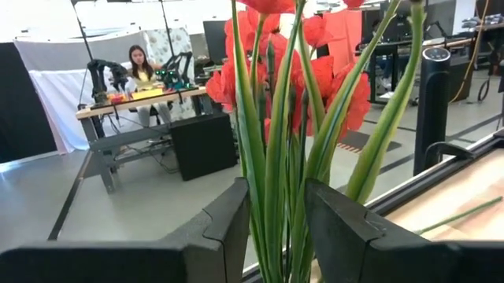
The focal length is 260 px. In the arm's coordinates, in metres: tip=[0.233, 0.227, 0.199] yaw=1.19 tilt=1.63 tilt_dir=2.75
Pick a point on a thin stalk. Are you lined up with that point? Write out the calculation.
Thin stalk: pixel (462, 215)
Where the gripper would land if it went straight down: (282, 238)
Gap right in the picture ≈ 0.273 m
Gap up in the picture ≈ 0.225 m
Picture right, in the arm's axes = (cos(yaw), sin(yaw)) = (cos(1.19), sin(1.19)) = (0.372, 0.928)
Picture up, in the arm's axes = (-sin(yaw), cos(yaw)) = (-0.928, 0.372)
Move = gap right × picture right + gap up × picture up = 0.273 × (0.372, 0.928) + 0.225 × (-0.928, 0.372) = (-0.107, 0.337) m
Goal = tip + move = (0.233, 0.227) + (-0.107, 0.337) = (0.126, 0.564) m
Distance to move = √((-0.107)² + 0.337²) = 0.354 m
Lined up (within 0.02 m)? 0.354 ≥ 0.02, so no
